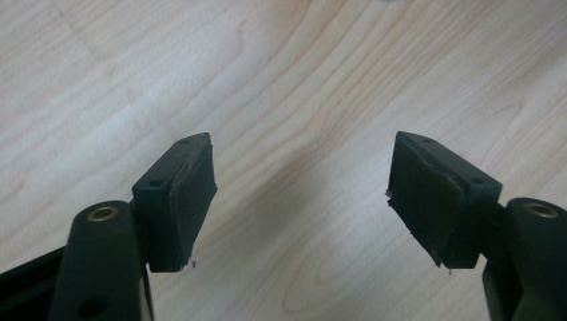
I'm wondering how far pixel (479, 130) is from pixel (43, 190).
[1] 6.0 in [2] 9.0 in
2
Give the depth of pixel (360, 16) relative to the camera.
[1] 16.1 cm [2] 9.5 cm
1
